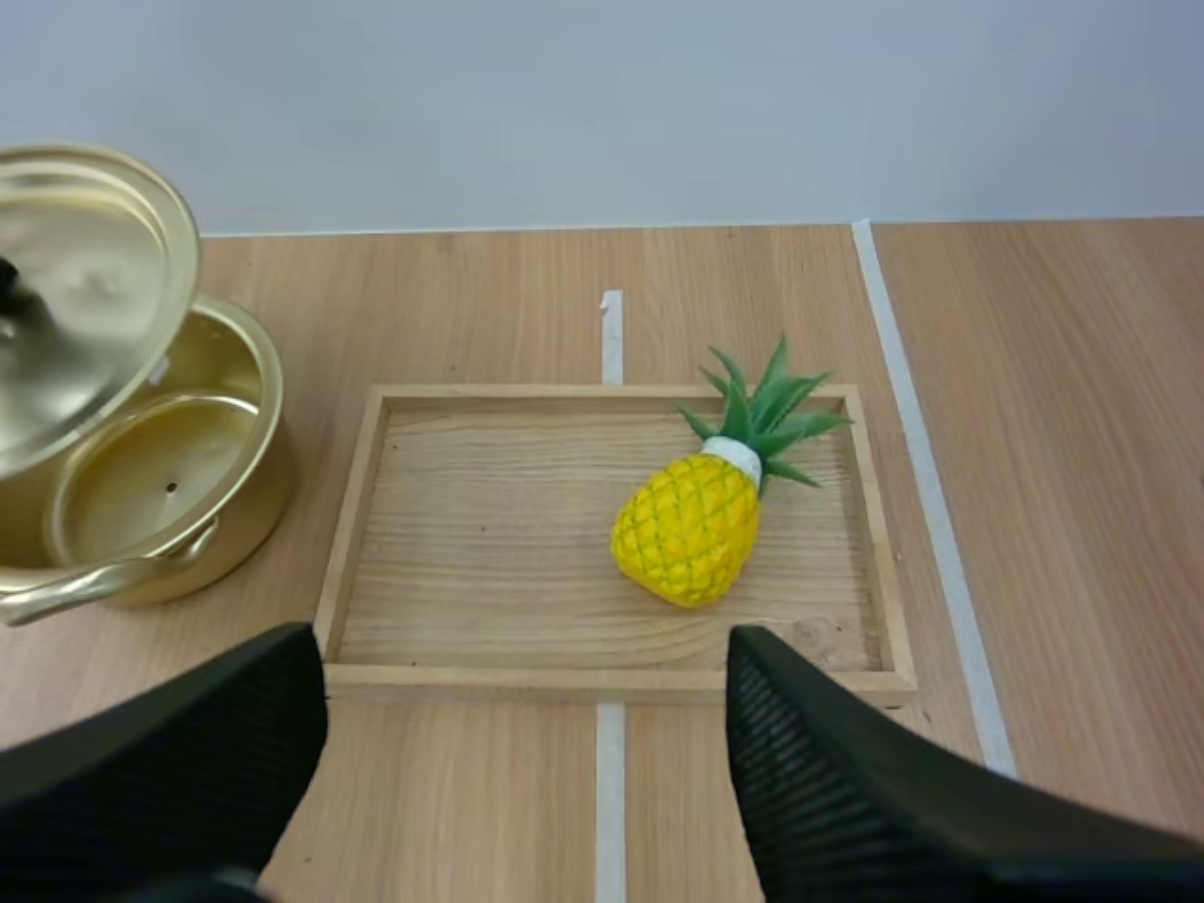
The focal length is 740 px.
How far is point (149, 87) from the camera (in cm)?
40.5
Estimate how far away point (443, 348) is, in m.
0.438
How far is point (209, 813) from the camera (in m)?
0.085
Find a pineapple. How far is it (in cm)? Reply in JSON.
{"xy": [683, 537], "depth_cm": 29.9}
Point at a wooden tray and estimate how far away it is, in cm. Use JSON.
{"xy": [475, 584], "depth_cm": 34.9}
